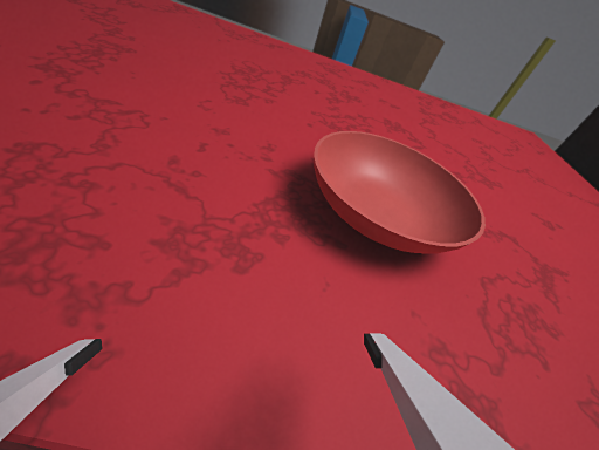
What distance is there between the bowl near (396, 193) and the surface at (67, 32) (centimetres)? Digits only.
43.0

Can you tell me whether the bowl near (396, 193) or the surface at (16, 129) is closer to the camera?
surface at (16, 129)

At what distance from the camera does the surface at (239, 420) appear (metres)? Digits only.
0.134

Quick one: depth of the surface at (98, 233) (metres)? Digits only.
0.181

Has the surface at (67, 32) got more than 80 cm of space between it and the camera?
no

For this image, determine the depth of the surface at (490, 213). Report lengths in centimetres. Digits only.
34.5

